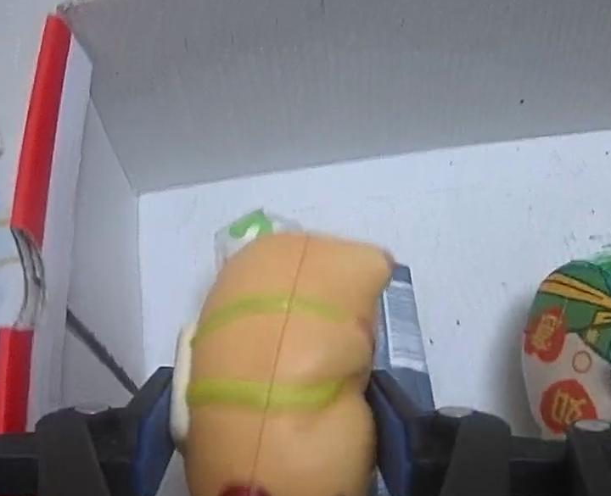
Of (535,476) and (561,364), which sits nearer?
(535,476)

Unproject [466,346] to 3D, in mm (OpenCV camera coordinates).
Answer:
(62, 38, 236)

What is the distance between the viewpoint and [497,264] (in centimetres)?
25.3

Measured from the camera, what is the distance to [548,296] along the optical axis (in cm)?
20.0

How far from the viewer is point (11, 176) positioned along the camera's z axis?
29.5 cm

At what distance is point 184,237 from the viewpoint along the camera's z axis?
10.58 inches

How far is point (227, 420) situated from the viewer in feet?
0.408

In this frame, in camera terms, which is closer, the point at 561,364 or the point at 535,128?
the point at 561,364

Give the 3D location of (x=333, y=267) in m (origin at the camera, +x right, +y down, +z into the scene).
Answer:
(0.006, 0.004, 0.145)

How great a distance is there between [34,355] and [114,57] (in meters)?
0.123

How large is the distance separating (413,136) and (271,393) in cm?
17.9

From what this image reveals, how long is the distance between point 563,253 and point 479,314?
48 millimetres

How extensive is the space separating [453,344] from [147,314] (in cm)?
12.2

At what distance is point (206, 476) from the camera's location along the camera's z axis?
4.85 inches

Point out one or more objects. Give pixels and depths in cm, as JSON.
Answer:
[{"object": "white red-edged cardboard box", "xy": [377, 83], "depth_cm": 24.7}, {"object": "orange rounded plastic toy", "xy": [283, 380], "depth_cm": 12.6}]

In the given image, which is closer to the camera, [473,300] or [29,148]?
[29,148]

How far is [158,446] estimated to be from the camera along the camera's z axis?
0.118 meters

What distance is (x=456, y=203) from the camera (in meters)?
0.269
